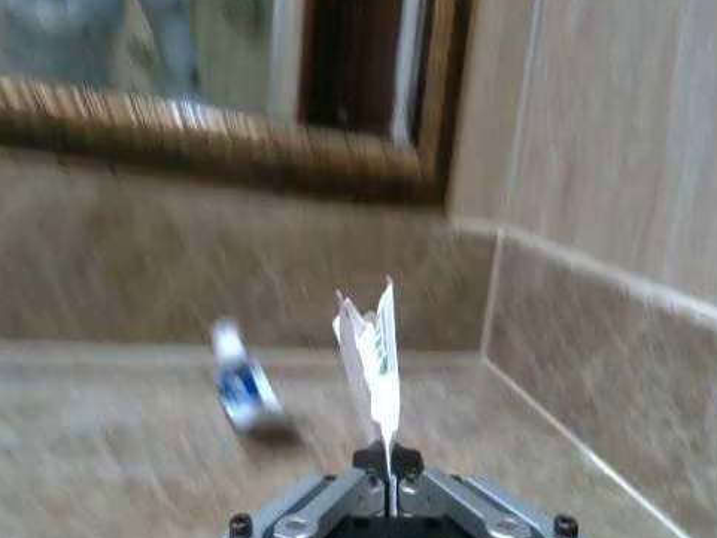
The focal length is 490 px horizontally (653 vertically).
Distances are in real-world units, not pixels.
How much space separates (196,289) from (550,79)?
1.351 ft

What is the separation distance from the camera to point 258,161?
474 mm

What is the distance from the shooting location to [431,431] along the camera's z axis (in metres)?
0.43

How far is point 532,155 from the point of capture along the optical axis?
1.827 feet

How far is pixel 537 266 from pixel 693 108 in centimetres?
18.1

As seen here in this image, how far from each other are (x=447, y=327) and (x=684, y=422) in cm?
26.5

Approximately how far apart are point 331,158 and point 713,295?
33.5 cm

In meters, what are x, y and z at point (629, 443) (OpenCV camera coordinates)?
(0.226, 0.109, 0.395)

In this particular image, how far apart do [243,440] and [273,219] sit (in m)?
0.18

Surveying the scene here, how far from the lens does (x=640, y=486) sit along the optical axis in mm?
383

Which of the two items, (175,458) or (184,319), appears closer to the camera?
(175,458)

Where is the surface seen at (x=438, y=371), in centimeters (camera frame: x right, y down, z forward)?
(9.1, 8.8, 54.7)

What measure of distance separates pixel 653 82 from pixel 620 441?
231 mm

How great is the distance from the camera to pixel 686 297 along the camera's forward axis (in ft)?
1.23

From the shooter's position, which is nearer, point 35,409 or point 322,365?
point 35,409

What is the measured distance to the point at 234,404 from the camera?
0.41 m

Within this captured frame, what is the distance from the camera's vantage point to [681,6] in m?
0.40

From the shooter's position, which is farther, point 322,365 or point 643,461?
point 322,365

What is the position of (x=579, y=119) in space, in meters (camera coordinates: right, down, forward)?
(0.223, -0.113, 0.495)

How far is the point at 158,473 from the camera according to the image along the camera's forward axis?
327 mm

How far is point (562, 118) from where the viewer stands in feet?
1.70
